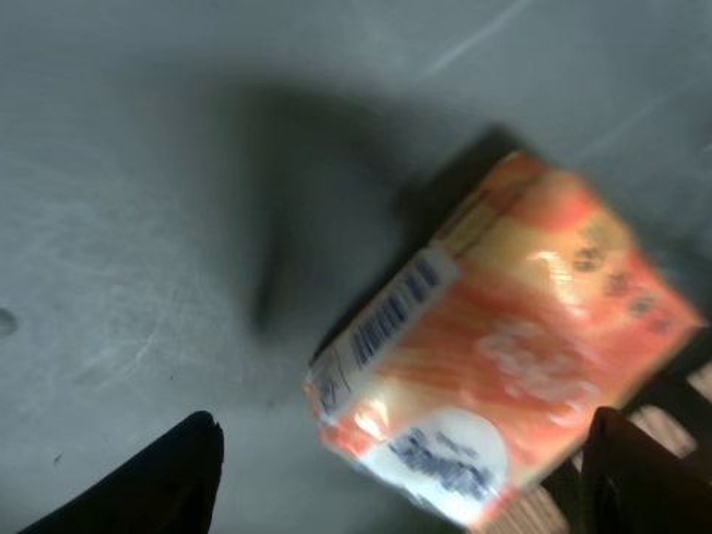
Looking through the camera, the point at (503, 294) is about 9.2cm away.
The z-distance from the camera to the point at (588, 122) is 10.5cm.
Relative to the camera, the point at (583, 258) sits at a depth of 9.0cm.
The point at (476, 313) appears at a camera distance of 9.4cm.
